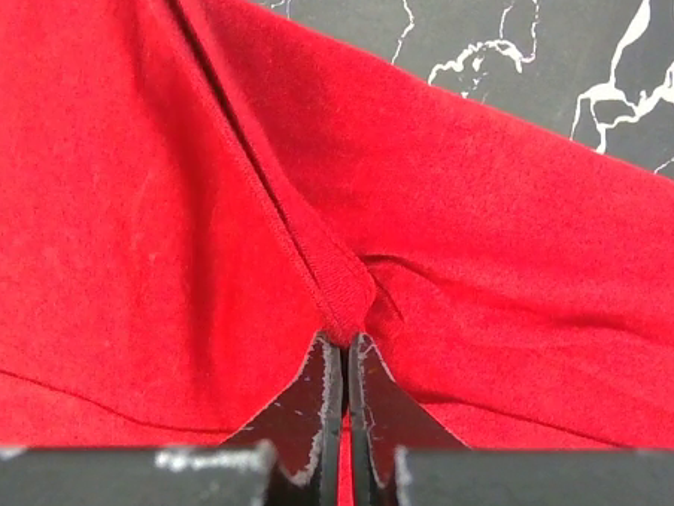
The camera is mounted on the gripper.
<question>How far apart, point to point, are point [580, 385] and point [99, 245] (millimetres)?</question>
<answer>It's about 198 mm.</answer>
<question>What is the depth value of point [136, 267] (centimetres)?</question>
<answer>About 22.1 cm from the camera.</answer>
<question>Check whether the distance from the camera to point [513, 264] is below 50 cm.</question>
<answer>Yes</answer>
